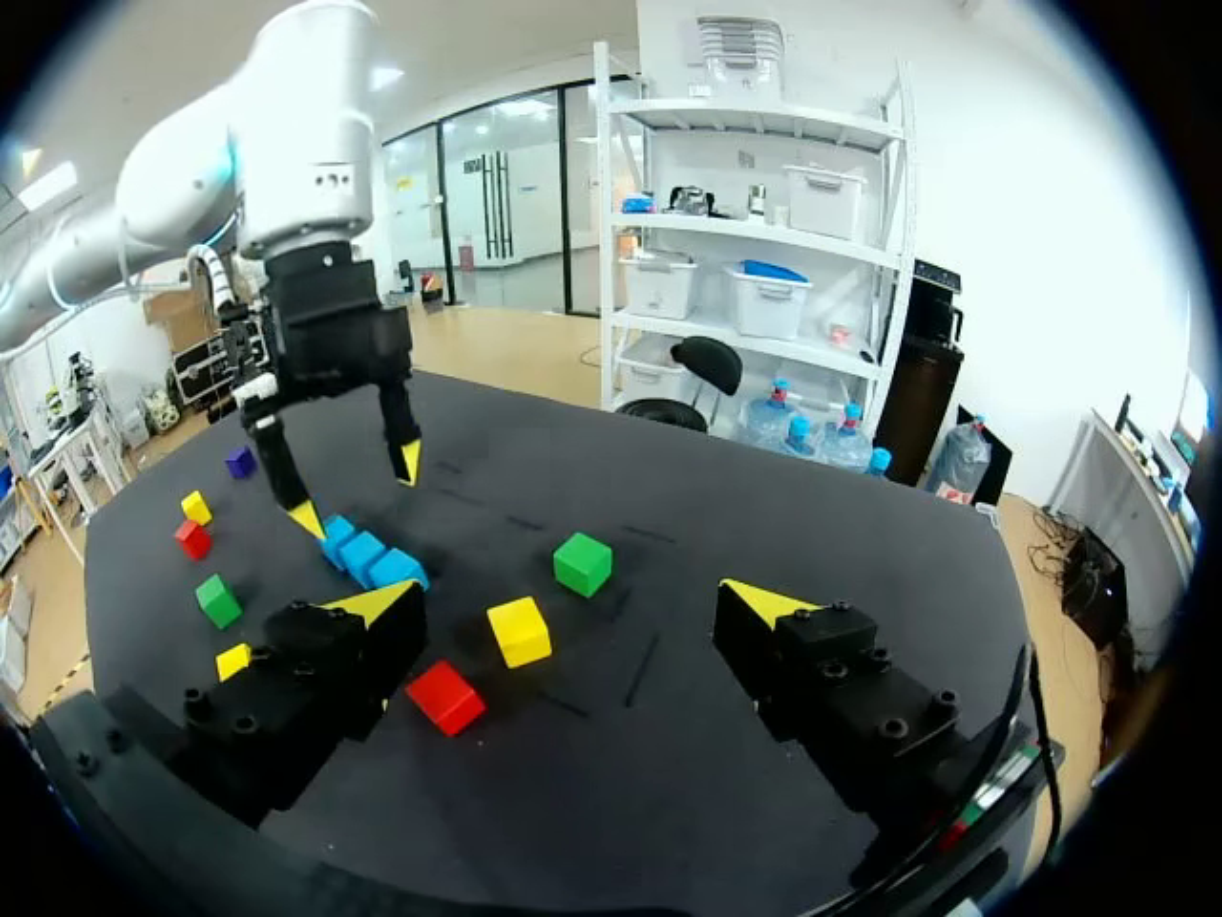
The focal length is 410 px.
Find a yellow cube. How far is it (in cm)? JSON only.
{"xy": [520, 629], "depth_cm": 22.0}
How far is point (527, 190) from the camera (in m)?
3.086
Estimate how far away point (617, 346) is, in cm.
170.0
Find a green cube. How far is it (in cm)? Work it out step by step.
Position in the image: (583, 558)
Endpoints: (558, 549), (606, 578)
Size in the image = sqrt((606 - 558)^2 + (578 - 549)^2) = 56 px
True size ≈ 3.9 cm
Distance from the camera = focal length * true size / size in the image = 410 * 3.9 / 56 = 28.6 cm
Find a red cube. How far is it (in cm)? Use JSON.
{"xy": [440, 692], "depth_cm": 18.1}
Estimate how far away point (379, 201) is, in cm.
354.4
